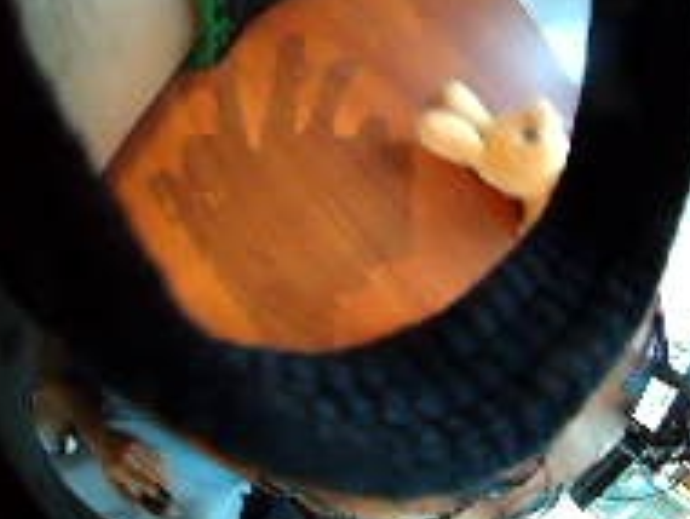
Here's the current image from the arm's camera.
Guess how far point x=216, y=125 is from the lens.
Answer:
19.8 centimetres
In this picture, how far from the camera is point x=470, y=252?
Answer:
22.4 centimetres
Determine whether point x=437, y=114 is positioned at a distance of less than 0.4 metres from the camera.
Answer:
yes
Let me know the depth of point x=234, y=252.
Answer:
22.7 centimetres
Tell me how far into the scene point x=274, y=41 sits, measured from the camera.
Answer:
17.7 centimetres
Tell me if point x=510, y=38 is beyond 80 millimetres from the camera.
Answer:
yes
